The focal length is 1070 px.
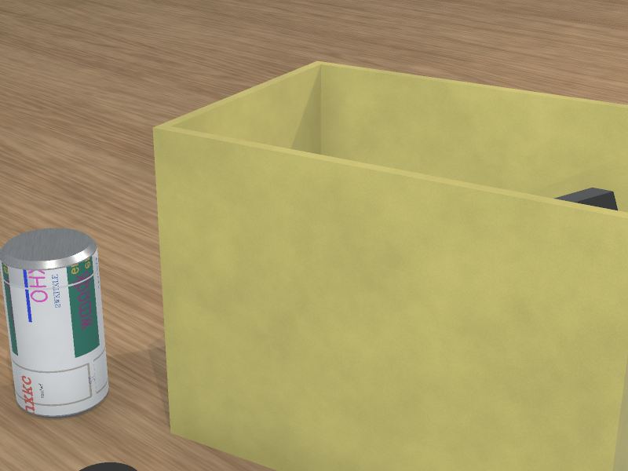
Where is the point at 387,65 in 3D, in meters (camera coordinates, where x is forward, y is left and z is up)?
(1.713, -0.117, 0.271)

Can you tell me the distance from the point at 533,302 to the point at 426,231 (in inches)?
2.70

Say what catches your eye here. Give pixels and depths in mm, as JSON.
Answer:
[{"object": "can", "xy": [55, 321], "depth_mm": 727}]

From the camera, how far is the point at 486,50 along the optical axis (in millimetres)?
1810

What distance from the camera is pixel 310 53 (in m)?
1.79

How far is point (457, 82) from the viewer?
75.8 centimetres

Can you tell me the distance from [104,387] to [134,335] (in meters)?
0.10

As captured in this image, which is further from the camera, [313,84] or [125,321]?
[125,321]

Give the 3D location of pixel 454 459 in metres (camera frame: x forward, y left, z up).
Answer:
(0.626, -0.082, -0.131)

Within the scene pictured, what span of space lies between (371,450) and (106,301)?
1.172 ft

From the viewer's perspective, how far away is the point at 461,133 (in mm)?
767

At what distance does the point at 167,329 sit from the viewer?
0.71m

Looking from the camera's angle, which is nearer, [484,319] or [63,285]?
[484,319]

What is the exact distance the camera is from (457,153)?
30.48 inches

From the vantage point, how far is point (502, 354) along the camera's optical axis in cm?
58.5

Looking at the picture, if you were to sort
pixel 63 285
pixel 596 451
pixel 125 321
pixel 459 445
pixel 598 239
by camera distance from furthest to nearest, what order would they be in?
pixel 125 321
pixel 63 285
pixel 459 445
pixel 596 451
pixel 598 239

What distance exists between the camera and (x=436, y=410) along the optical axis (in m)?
0.62

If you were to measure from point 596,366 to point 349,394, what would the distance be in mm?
157
